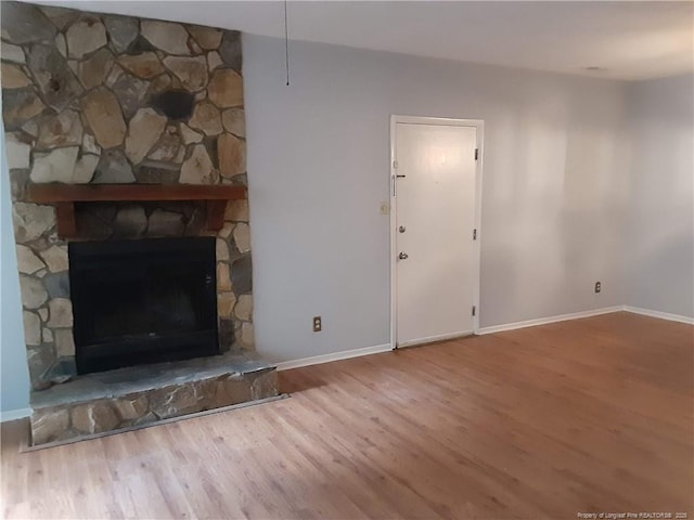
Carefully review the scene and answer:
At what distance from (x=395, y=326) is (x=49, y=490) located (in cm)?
277

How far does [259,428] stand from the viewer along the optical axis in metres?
2.99

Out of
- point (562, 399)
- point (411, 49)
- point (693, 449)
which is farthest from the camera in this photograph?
point (411, 49)

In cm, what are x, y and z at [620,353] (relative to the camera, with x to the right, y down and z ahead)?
(230, 79, 429)

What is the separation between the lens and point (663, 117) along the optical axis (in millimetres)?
5301

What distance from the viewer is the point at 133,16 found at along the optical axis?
3219 millimetres

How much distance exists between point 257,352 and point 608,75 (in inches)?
172

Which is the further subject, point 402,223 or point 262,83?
point 402,223

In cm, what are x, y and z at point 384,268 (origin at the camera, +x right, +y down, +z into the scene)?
(32, 7, 430)

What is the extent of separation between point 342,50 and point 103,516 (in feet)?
11.0

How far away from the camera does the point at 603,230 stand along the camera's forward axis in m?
5.59

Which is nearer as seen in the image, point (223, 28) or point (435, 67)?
point (223, 28)

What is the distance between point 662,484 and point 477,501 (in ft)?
2.94

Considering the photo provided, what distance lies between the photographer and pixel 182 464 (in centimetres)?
260

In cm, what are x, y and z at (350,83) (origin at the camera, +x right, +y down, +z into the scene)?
(3, -138, 399)

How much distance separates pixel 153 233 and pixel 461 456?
2.37 metres

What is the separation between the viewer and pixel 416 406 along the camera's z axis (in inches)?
129

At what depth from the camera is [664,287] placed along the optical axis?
5.42 metres

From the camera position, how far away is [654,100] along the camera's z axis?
536cm

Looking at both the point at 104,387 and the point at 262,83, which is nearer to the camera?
the point at 104,387

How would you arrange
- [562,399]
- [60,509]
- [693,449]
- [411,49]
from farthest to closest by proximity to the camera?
1. [411,49]
2. [562,399]
3. [693,449]
4. [60,509]

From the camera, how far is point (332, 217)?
13.2 feet

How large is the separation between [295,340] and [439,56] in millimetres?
2625
